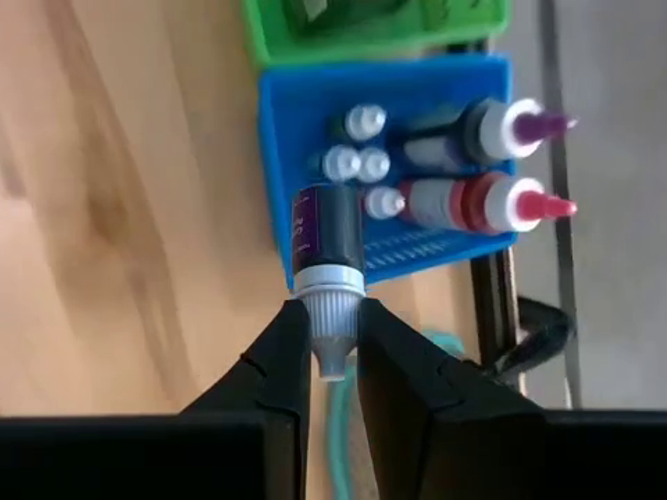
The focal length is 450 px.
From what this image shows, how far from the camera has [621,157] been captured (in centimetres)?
174.4

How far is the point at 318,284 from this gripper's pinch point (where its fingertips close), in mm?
15

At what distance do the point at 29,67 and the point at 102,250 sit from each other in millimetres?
98

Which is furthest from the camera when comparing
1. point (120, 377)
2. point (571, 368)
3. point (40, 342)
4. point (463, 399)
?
point (571, 368)

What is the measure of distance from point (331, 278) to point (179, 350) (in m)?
0.195

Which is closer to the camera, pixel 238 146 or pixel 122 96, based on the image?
pixel 122 96

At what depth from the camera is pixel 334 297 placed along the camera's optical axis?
0.098 metres

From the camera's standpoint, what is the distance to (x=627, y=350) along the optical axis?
6.267ft

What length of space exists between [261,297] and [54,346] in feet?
0.389

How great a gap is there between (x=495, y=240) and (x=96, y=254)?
23.1 centimetres

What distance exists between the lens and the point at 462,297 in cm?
35.4

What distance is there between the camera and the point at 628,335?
190.2cm

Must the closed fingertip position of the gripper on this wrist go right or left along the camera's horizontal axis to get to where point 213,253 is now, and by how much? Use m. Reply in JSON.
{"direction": "left", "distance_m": 0.073}

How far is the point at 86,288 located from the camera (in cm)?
23.6

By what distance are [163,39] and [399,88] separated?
13.5cm

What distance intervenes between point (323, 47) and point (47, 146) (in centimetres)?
15.1

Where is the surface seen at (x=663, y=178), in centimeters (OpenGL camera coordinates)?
(129.0, 28.1, -186.4)

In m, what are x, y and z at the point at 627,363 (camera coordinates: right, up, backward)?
(1.190, -0.460, -1.925)

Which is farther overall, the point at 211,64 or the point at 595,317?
the point at 595,317

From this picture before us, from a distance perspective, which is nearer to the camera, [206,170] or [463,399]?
[463,399]

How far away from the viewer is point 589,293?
1770 mm

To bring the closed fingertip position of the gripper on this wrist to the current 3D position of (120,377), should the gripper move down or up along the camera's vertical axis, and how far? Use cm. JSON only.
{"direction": "down", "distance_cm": 5.5}

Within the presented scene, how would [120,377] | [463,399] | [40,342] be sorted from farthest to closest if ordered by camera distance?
[120,377] → [40,342] → [463,399]

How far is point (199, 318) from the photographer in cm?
26.6

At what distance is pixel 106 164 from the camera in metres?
0.232

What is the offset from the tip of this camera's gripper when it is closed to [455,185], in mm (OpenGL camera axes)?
(65, 54, -146)

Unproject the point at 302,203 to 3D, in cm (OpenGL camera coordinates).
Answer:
(-0.8, 1.1, -10.8)
